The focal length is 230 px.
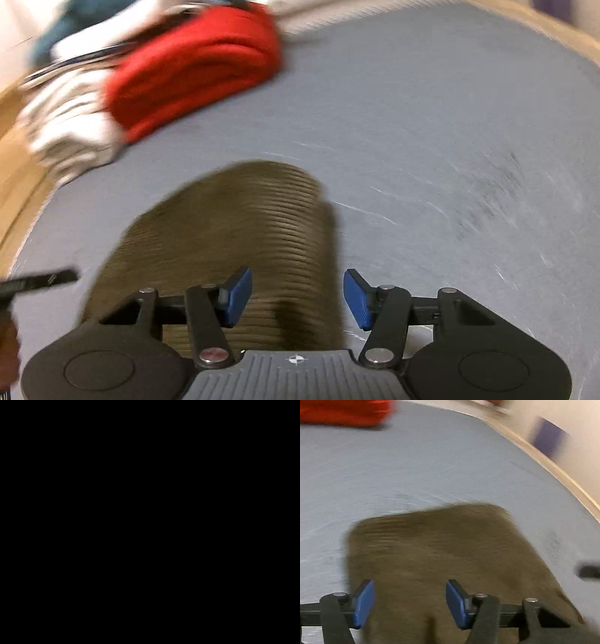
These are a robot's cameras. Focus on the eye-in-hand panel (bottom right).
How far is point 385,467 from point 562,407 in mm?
1401

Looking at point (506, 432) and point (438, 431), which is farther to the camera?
point (506, 432)

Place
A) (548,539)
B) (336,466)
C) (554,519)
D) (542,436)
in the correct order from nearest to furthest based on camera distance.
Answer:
1. (336,466)
2. (548,539)
3. (554,519)
4. (542,436)

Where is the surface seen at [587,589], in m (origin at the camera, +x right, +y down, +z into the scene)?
(0.353, 0.162, 0.490)

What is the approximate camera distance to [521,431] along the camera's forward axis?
5.169 feet

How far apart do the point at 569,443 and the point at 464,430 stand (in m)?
0.780

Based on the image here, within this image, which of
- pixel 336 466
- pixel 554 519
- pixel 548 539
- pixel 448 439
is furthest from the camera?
pixel 448 439

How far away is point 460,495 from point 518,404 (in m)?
1.251

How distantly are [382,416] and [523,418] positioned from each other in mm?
1241

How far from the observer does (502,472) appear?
2.764ft

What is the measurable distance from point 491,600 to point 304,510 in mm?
355

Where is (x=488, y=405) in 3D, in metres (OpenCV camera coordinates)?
(0.278, -0.769, 1.399)

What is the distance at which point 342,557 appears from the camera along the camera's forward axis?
1.000ft

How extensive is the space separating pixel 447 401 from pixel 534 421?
0.685m

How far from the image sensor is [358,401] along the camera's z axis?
58.3cm

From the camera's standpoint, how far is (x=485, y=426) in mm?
1355

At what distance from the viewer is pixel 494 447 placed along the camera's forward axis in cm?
106.9

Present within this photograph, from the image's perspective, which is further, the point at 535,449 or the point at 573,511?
the point at 535,449

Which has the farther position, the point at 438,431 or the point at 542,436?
the point at 542,436

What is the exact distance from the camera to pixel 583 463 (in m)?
1.272

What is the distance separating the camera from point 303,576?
0.255 metres

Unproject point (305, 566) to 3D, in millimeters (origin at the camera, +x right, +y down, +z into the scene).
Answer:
(-195, 61, 266)

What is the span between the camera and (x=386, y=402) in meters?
0.643
